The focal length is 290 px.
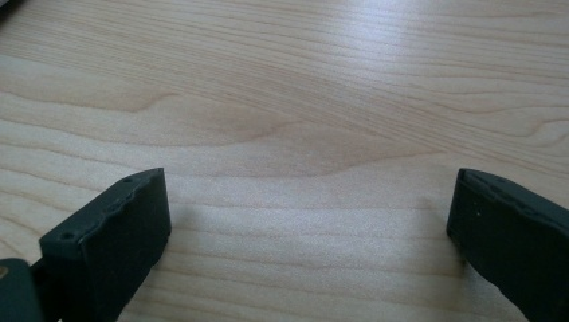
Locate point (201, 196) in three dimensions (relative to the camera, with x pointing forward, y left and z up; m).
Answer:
(0.102, 0.029, -0.013)

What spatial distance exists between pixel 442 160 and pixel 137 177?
4.07 inches

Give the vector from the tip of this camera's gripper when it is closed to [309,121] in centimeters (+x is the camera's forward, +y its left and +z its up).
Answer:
(0.5, -0.1, 2.2)

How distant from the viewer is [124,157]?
10.9 centimetres

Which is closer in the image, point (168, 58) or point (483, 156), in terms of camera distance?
point (483, 156)

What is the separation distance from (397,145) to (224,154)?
0.066 metres

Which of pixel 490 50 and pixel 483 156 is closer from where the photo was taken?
pixel 483 156

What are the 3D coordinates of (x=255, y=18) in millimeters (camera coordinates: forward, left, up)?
(145, 14, 71)

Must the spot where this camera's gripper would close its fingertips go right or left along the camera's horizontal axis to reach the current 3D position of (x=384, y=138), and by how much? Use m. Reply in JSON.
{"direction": "right", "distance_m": 0.030}

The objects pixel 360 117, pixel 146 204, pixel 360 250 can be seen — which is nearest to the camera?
pixel 146 204

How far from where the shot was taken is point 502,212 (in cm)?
6.6

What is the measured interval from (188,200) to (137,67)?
0.231 ft

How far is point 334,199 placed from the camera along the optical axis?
102 mm

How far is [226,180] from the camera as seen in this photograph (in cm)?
10.5

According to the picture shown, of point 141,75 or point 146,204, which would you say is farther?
point 141,75

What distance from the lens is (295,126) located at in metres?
0.116

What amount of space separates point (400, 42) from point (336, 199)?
8.6 centimetres

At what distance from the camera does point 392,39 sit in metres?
0.138

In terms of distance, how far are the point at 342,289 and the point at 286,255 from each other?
0.020 m

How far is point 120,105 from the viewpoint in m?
0.121

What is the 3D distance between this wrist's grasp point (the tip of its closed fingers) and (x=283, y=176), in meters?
0.011

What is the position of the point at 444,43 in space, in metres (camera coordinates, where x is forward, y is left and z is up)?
(0.137, -0.076, 0.055)

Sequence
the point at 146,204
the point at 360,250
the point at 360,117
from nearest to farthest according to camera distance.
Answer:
the point at 146,204 → the point at 360,250 → the point at 360,117

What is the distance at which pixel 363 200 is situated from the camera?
0.102 metres

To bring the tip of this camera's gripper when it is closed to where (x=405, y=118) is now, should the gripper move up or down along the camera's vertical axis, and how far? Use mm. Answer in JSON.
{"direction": "up", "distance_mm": 24}

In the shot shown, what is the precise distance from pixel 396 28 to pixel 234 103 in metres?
0.088

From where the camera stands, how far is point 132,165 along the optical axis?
0.108m
